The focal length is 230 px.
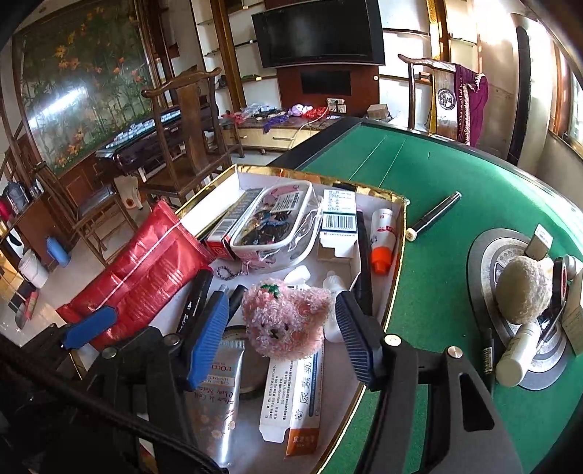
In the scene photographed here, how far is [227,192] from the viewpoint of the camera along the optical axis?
291 mm

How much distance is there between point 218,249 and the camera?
215 millimetres

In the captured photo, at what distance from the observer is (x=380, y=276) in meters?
0.199

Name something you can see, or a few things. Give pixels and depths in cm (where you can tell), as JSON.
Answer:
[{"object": "clear pencil case", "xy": [270, 226]}, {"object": "round tray", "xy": [486, 263]}, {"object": "black pen", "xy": [433, 215], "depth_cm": 24.4}, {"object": "gold-rimmed white box", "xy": [400, 234], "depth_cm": 19.4}, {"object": "pink plush toy", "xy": [287, 322], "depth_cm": 12.1}, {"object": "beige plush ball", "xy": [523, 289]}]

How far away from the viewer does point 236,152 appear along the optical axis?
2287mm

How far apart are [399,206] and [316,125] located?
1.843 m

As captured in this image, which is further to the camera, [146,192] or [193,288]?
[146,192]

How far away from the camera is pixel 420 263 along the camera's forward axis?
0.211m

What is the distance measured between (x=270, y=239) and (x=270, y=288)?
2.22 inches

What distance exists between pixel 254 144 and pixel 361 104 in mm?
1147

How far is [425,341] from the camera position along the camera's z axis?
0.497ft

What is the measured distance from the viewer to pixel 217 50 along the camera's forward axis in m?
1.850

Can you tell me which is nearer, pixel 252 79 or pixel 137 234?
pixel 137 234

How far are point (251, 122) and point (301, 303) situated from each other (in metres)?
2.374

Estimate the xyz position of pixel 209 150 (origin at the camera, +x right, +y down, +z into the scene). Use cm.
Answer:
(-45.7, -49.0, 114.3)

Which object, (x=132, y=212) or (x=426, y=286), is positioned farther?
(x=132, y=212)

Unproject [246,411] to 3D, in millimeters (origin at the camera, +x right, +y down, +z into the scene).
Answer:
(-31, 127, 126)

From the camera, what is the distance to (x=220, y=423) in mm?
101
